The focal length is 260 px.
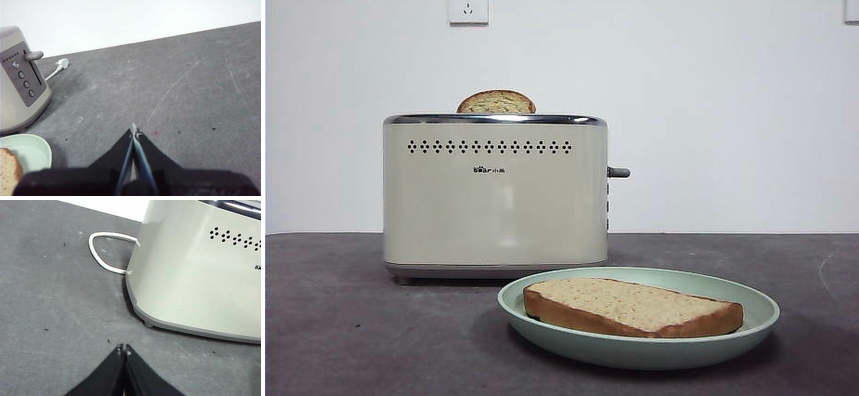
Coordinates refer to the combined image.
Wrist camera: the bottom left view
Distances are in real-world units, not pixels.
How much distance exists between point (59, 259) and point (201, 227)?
0.26 m

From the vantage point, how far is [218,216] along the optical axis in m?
0.27

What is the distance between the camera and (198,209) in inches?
10.59

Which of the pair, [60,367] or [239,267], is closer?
[60,367]

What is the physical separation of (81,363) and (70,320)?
69mm

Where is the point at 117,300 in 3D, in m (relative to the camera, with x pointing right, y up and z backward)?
(-0.020, -0.004, -0.398)

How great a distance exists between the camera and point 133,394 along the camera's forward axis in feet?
0.31

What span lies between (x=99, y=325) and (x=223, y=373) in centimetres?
16.5

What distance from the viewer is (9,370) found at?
0.806 feet

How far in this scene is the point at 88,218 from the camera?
669mm

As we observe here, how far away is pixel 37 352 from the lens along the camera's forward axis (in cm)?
27.3

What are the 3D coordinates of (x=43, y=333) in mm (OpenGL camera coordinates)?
(-99, -40, -298)

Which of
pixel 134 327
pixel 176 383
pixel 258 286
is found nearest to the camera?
pixel 176 383

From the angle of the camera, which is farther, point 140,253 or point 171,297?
point 140,253

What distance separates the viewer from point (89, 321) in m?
0.34

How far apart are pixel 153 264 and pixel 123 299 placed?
0.330ft

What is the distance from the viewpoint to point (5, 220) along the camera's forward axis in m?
0.52
